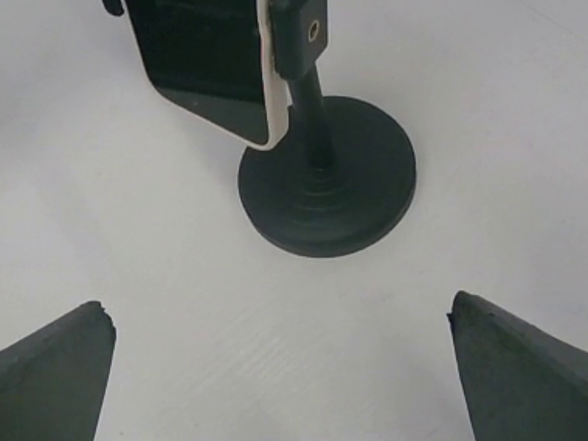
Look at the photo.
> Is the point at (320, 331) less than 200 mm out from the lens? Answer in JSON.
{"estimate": false}
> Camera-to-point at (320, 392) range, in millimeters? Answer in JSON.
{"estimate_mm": 327}
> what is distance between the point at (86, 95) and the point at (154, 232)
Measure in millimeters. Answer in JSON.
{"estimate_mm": 144}
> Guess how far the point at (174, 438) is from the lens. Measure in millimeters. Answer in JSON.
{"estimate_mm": 329}
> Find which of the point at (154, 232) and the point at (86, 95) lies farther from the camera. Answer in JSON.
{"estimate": "point at (86, 95)"}
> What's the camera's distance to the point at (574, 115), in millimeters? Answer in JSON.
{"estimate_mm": 380}
